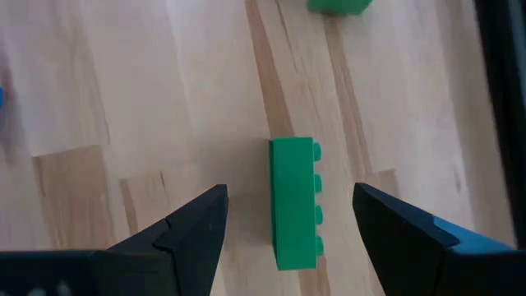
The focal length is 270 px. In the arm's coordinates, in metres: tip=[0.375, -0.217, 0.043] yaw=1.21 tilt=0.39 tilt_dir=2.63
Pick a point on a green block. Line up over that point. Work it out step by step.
Green block: pixel (294, 151)
Going straight down, the gripper lands at: (287, 188)
Offset right in the picture ≈ 0.003 m
Offset up in the picture ≈ 0.017 m
Picture right, in the arm's axes = (cos(yaw), sin(yaw)) = (cos(1.21), sin(1.21)) = (0.353, 0.936)
Picture up, in the arm's axes = (-sin(yaw), cos(yaw)) = (-0.936, 0.353)
Move = offset right · picture right + offset up · picture up = 0.003 · (0.353, 0.936) + 0.017 · (-0.936, 0.353) = (-0.015, 0.009) m
Target = tip + move = (0.375, -0.217) + (-0.015, 0.009) = (0.360, -0.208) m
Distance to move = √((-0.015)² + 0.009²) = 0.017 m
Lined up before the move (within 0.02 m)? 0.017 < 0.02, so yes
